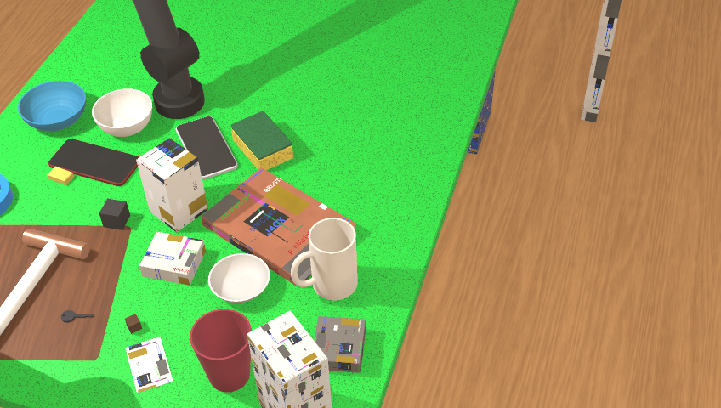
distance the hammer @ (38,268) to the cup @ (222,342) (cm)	35
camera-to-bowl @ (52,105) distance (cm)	185
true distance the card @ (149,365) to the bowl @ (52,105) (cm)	65
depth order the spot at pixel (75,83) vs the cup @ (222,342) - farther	spot at pixel (75,83)
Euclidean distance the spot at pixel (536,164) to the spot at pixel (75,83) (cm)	164
